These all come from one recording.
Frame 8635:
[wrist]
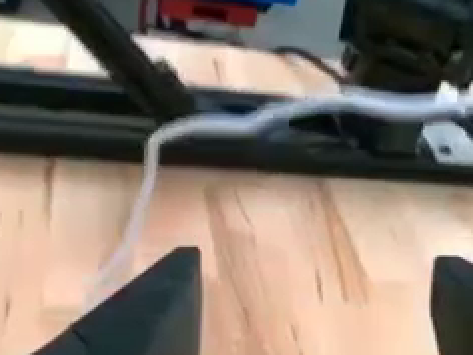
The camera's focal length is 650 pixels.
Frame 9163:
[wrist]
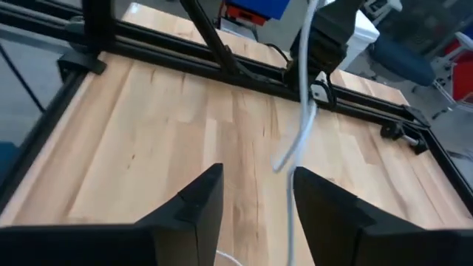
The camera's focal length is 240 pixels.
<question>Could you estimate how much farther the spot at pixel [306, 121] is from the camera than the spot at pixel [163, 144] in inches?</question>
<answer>About 4.8 inches.</answer>
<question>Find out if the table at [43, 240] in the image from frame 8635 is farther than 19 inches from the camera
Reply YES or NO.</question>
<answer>NO.</answer>
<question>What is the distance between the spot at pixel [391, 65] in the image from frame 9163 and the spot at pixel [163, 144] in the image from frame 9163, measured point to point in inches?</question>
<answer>~74.4 inches</answer>
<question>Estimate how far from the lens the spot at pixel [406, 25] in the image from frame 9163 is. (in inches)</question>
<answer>72.0 inches or so.</answer>
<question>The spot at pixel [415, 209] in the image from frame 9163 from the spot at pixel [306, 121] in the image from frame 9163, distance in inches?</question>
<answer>Roughly 9.6 inches.</answer>
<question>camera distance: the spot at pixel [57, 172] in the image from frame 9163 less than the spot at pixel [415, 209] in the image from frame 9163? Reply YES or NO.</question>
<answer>YES.</answer>
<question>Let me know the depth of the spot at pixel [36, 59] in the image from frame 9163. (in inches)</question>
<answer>The depth is 47.8 inches.</answer>
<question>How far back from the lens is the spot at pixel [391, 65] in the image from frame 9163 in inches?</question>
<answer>Around 66.8 inches.</answer>
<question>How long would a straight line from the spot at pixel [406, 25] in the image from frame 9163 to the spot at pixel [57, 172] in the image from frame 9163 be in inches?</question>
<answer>Straight line: 92.3 inches.</answer>
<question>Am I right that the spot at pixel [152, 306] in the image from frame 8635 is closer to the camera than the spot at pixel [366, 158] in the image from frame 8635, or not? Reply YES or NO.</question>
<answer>YES.</answer>
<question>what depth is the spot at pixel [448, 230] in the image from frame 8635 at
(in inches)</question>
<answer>Looks like 16.3 inches.</answer>
